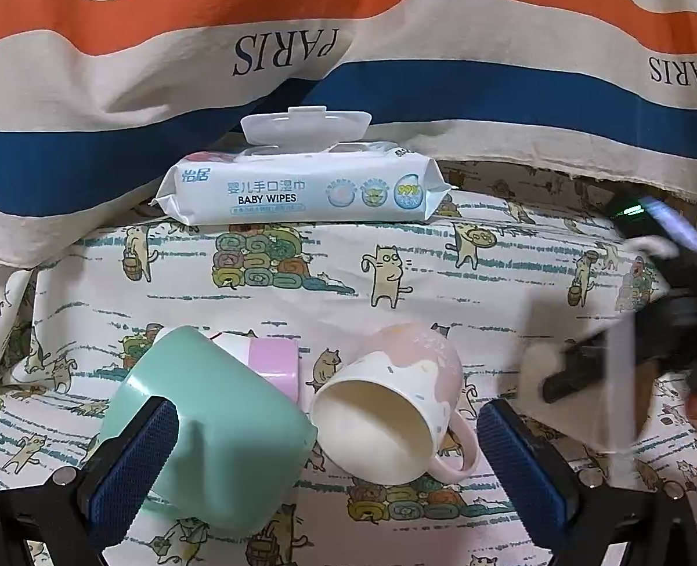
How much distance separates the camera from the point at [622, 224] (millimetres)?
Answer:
378 mm.
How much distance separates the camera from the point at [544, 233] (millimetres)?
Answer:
308 mm.
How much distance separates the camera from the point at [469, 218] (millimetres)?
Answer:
351 mm.
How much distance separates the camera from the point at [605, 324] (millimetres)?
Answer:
315 mm.
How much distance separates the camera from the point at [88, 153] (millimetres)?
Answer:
188 mm.
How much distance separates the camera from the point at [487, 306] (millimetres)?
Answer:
293 mm.
